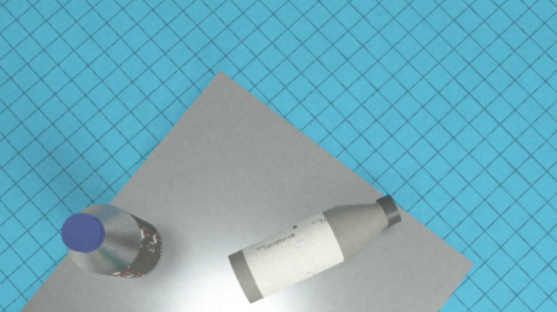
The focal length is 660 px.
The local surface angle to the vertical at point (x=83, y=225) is 90°.
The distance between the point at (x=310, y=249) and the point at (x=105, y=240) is 7.6 in.
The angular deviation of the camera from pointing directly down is 13°.
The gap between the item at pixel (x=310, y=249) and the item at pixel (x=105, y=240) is 2.7 in.
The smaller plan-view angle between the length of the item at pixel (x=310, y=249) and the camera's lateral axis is 25°.
